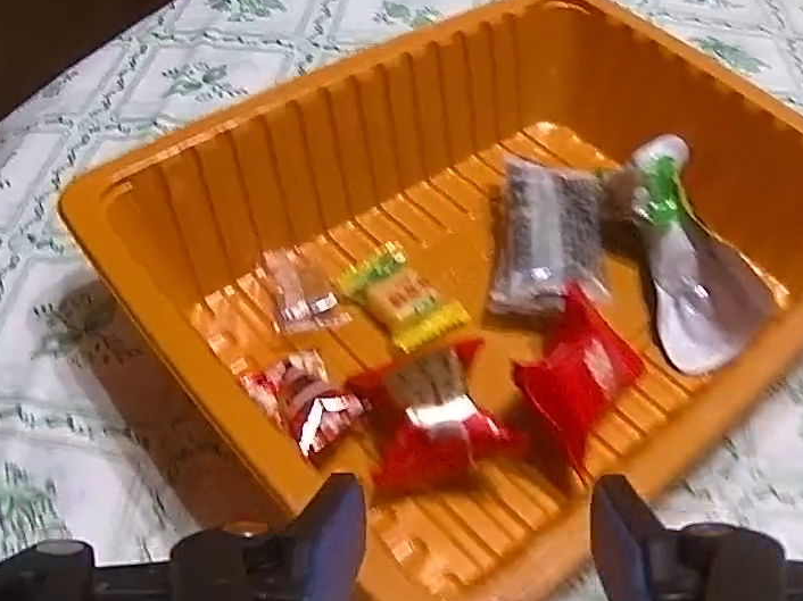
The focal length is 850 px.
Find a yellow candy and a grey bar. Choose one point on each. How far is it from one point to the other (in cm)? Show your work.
Yellow candy: pixel (405, 295), depth ≈ 32.4 cm
Grey bar: pixel (547, 239), depth ≈ 33.8 cm
Difference in the image plane ≈ 6.0 cm
Depth difference = 33.8 − 32.4 = 1.4 cm
Total distance = √(difference in the image plane² + depth difference²) = √(6.0² + 1.4²) = 6.2 cm
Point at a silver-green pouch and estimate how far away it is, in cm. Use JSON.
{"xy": [693, 295], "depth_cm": 33.9}
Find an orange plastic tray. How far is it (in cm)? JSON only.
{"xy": [731, 140], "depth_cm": 36.7}
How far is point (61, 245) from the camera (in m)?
0.340
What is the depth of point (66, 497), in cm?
26.4
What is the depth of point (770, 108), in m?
0.351
